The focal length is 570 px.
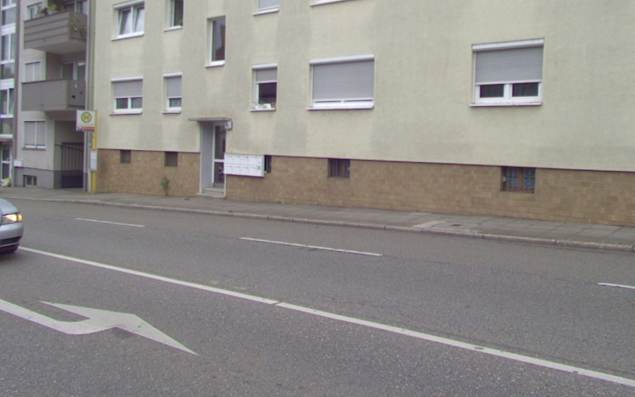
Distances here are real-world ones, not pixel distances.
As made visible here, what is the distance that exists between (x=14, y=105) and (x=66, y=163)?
4.73 meters

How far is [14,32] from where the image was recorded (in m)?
28.1

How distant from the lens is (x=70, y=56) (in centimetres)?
2563

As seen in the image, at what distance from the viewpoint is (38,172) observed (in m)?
26.6

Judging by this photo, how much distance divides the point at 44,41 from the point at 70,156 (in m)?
5.23

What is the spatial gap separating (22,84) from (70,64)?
3.41 m

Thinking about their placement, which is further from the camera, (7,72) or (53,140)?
(7,72)

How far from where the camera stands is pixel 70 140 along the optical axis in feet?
86.0

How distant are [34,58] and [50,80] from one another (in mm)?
1486

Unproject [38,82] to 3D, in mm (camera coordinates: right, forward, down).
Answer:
(-13146, 26459, -5379)

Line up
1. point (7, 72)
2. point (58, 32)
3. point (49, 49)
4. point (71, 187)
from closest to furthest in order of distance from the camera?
point (58, 32) → point (49, 49) → point (71, 187) → point (7, 72)

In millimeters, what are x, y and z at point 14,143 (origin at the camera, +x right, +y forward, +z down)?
(-14933, 27918, -2685)

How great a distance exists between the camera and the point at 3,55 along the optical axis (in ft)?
96.9

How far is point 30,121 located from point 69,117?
363 cm

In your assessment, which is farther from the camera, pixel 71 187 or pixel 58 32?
pixel 71 187

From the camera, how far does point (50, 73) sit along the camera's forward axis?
26108mm

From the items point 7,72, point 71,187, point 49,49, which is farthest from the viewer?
point 7,72

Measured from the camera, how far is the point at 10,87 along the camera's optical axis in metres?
28.5

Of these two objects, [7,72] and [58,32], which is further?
[7,72]

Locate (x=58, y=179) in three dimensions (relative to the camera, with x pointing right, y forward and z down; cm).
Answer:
(-1178, 2596, -90)

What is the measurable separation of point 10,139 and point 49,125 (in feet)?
13.6

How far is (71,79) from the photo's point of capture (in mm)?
26952

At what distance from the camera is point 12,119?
30310 mm
